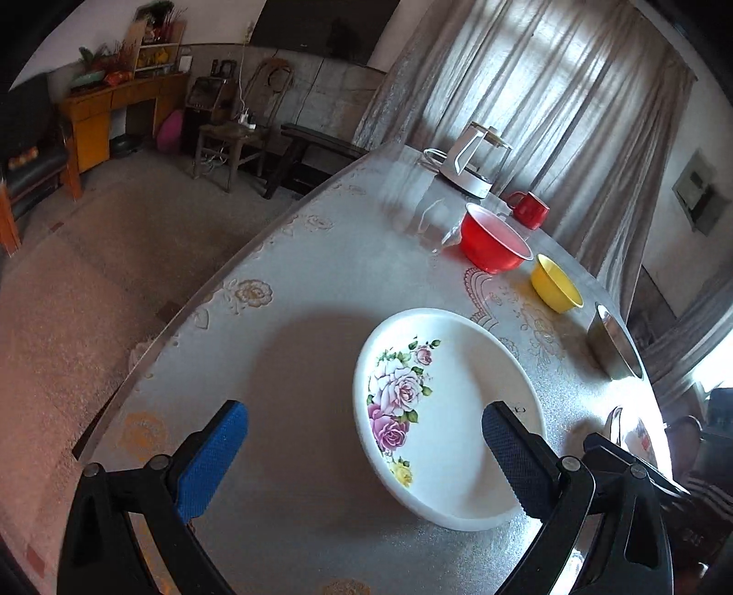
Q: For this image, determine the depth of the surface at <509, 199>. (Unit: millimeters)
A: 658 mm
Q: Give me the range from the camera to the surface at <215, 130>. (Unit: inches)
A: 53.2 in
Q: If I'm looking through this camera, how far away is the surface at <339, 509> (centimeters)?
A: 11.9 cm
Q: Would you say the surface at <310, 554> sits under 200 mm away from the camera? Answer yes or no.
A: yes
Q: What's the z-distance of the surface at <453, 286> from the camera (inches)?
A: 11.3 in
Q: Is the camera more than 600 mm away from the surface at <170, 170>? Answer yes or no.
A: yes
